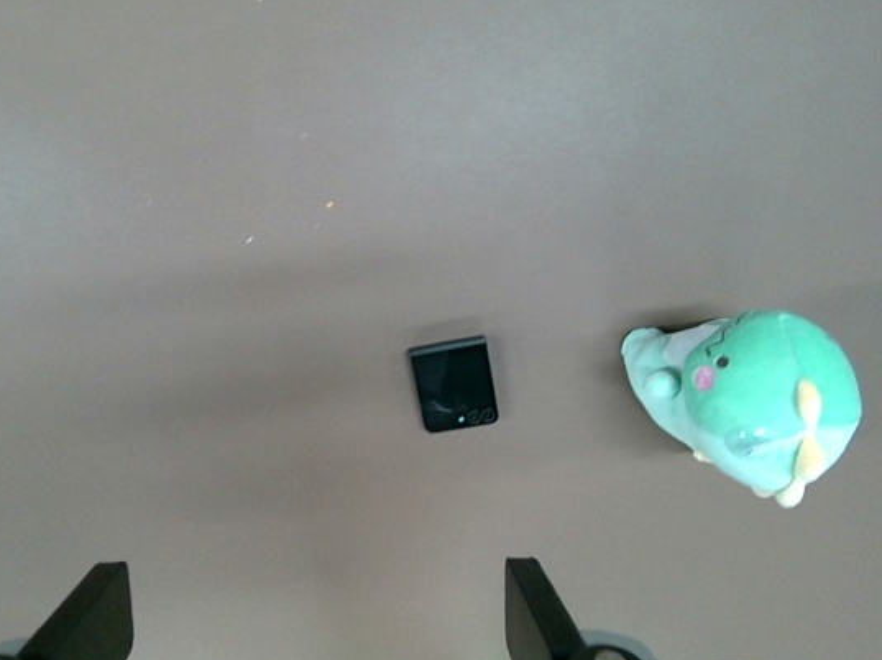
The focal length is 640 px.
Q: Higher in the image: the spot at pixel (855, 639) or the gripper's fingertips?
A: the gripper's fingertips
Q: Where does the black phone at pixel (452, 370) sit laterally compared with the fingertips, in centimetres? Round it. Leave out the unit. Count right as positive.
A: 10
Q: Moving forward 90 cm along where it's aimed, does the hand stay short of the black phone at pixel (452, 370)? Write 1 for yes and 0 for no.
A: 0
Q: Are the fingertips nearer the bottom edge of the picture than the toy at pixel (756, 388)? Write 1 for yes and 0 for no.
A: 1
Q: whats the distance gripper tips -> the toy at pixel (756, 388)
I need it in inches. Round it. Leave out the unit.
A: 14
